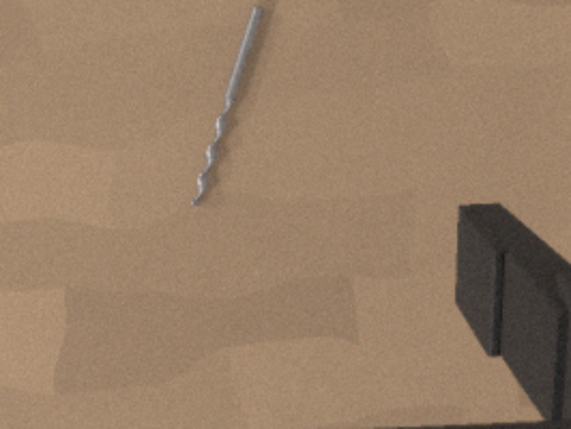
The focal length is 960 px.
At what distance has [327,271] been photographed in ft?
0.990

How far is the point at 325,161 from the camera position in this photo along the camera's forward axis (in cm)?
29.1

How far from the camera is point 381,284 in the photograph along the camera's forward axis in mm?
305

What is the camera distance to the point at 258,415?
0.315 metres
